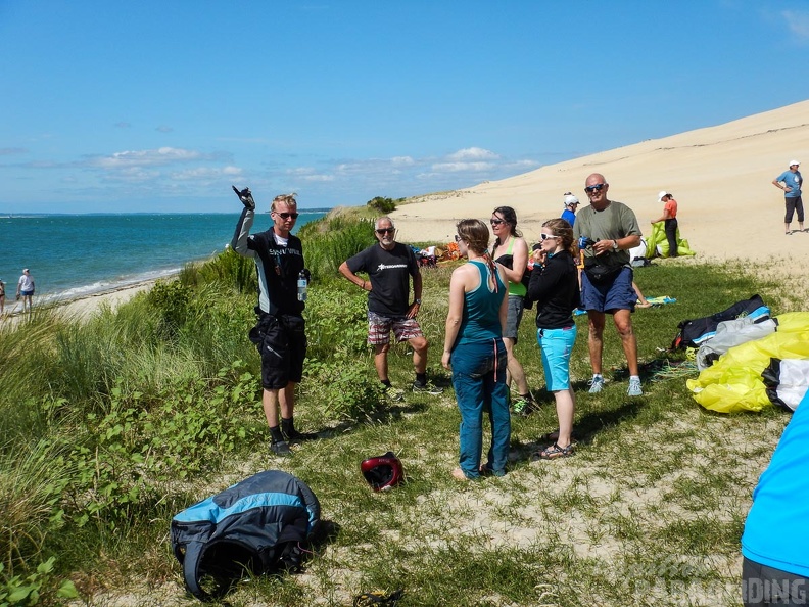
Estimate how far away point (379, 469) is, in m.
4.488
